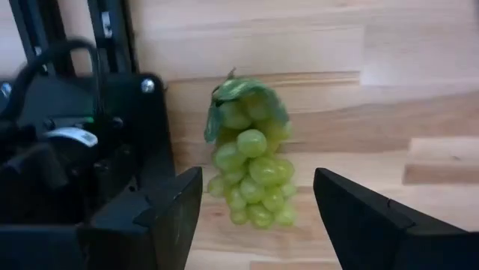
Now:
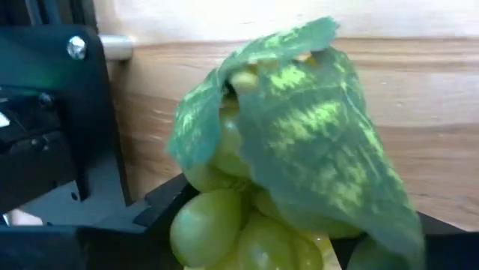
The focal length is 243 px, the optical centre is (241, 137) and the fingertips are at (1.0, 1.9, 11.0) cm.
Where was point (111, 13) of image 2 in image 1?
[150, 61]
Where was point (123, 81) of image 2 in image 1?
[165, 104]
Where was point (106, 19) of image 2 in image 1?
[146, 65]
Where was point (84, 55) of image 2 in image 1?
[152, 90]
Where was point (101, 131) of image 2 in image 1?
[158, 138]
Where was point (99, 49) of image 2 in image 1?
[160, 85]
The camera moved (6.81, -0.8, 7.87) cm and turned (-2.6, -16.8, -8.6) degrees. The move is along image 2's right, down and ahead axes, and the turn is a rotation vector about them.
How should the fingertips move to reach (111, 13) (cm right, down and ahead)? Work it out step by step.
Match in image 1: (150, 61)
Lens distortion: small
Corrected for the turn = (150, 61) rotated by (2.6, 16.8, 8.6) degrees = (237, 46)
Shift in x = 237 - 111 = 126 px
Pixels from centre = 237 - 241 = -4 px
Depth = (focal length · move right - pixels from centre · move ahead) / shift = (243 · 6.81 - (-4) · 7.87) / 126 = (1654.83 - (-31.48)) / 126 = 1686.31 / 126 = 13.4 cm
Right of the camera = (x - centre x) · depth / focal length = (111 - 241) · 13.4 / 243 = -7.2 cm
Down from the camera = (y - centre y) · depth / focal length = (13 - 137) · 13.4 / 243 = -6.8 cm
Offset = (right, down, depth) - fingertips = (-7.2, -6.8, 13.4) - (1.0, 1.9, 11.0) = (-8.2, -8.7, 2.4) cm
If I closed now, would that point be between the fingertips? no
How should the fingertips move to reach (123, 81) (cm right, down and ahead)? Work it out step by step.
Match in image 1: (165, 104)
Lens distortion: small
Corrected for the turn = (165, 104) rotated by (2.6, 16.8, 8.6) degrees = (244, 89)
Shift in x = 244 - 123 = 121 px
Pixels from centre = 244 - 241 = 3 px
Depth = (focal length · move right - pixels from centre · move ahead) / shift = (243 · 6.81 - 3 · 7.87) / 121 = (1654.83 - 23.61) / 121 = 1631.22 / 121 = 13.5 cm
Right of the camera = (x - centre x) · depth / focal length = (123 - 241) · 13.5 / 243 = -6.6 cm
Down from the camera = (y - centre y) · depth / focal length = (81 - 137) · 13.5 / 243 = -3.1 cm
Offset = (right, down, depth) - fingertips = (-6.6, -3.1, 13.5) - (1.0, 1.9, 11.0) = (-7.6, -5.0, 2.5) cm
If I closed now, would that point be between the fingertips? no
